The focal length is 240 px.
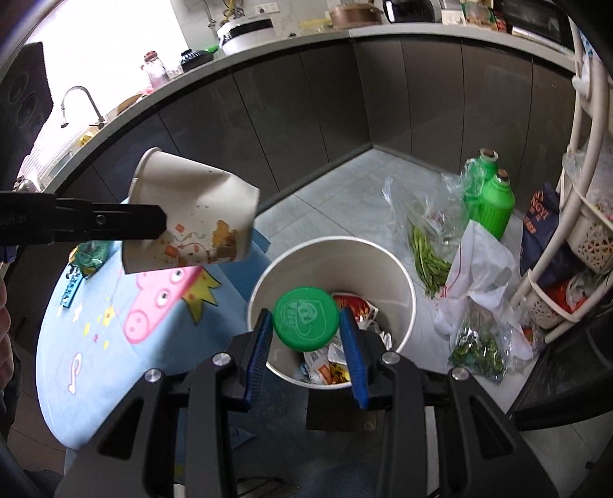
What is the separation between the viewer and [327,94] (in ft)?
3.309

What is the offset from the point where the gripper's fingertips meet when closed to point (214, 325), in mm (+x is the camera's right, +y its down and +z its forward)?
(-95, 35, 90)

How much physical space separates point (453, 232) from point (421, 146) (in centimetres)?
65.7

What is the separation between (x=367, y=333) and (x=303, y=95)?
46.21 inches

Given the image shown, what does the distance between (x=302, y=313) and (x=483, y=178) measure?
2.367 feet

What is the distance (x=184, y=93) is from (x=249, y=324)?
3.010 feet

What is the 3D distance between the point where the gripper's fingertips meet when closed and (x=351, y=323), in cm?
3.0

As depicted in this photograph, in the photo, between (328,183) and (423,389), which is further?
(328,183)

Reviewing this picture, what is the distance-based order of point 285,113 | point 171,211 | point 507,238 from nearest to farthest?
1. point 171,211
2. point 507,238
3. point 285,113

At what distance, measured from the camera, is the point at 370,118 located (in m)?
1.217

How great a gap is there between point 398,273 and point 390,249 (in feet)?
2.086

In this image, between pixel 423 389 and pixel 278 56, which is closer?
pixel 423 389

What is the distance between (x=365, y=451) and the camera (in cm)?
46.5

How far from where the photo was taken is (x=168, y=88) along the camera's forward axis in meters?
0.615

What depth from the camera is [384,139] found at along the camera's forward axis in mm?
1248

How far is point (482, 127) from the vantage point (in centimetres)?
66.9

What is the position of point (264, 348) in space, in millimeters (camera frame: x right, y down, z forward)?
(-19, 42, 100)

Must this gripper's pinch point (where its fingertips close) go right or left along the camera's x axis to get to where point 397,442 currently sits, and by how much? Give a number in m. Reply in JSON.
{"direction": "right", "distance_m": 0.022}

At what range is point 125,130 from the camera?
1.993ft

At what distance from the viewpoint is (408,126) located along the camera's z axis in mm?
1027

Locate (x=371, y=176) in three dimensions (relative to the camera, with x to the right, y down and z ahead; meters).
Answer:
(0.349, -0.426, 1.196)

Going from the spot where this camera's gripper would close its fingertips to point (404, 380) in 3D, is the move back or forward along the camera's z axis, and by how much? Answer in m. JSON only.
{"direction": "back", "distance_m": 0.065}

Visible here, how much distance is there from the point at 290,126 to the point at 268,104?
0.543 feet

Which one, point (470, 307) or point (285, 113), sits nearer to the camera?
point (470, 307)

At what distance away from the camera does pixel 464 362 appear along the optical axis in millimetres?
514

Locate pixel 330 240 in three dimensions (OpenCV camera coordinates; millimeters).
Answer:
(31, -20, 318)

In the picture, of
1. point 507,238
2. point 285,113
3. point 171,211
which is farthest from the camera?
point 285,113
